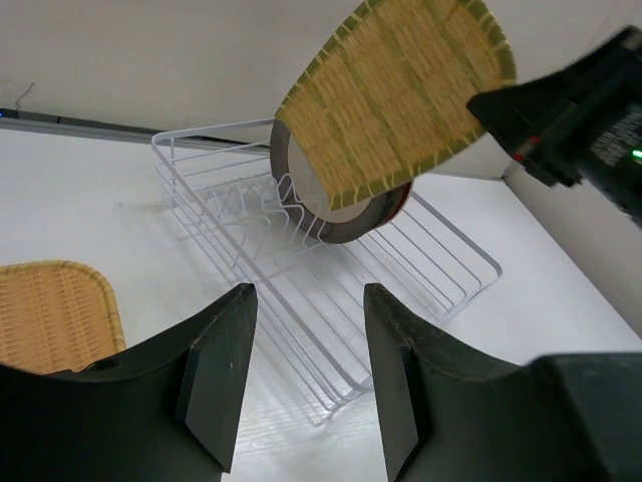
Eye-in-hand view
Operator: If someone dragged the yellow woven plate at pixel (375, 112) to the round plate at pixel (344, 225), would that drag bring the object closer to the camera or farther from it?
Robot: farther
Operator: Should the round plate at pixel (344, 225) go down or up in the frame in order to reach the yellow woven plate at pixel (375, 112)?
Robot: up
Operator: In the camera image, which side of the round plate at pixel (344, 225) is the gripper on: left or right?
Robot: left
